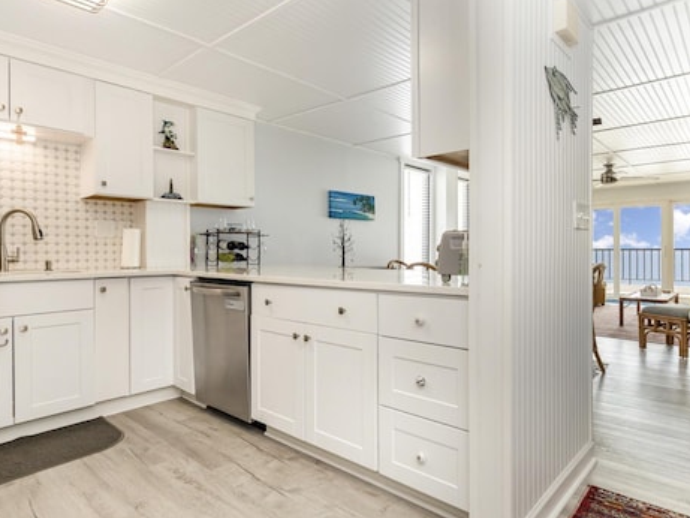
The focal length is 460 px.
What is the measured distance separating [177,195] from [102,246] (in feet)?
2.13

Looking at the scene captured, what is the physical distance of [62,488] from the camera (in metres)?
2.11

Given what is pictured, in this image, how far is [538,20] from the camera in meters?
1.68

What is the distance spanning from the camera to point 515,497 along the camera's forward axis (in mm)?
1477

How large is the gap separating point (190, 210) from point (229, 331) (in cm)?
158

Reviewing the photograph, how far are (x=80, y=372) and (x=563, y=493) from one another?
272 centimetres

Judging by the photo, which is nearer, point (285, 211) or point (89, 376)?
point (89, 376)

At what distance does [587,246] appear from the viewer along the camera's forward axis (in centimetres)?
216

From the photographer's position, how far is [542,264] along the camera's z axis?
5.52ft

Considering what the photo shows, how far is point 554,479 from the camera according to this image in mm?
1781

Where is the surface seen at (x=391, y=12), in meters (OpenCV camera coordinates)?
(0.26, -1.33, 2.49)

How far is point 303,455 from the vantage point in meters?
2.35

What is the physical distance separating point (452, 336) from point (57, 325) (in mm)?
2364

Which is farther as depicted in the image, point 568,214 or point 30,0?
point 30,0

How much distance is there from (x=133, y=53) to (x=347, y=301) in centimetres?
224

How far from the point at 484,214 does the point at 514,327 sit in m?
0.38

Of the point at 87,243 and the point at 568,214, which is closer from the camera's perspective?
the point at 568,214

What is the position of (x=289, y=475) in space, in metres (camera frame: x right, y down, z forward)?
(-0.25, 1.01, 2.15)

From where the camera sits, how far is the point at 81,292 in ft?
9.52

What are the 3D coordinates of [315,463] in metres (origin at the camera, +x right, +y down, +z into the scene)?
(-0.14, 1.01, 2.27)

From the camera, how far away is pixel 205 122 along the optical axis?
148 inches

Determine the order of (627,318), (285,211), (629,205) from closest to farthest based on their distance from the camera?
(285,211), (627,318), (629,205)

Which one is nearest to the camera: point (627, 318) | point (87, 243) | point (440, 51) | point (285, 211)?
point (440, 51)
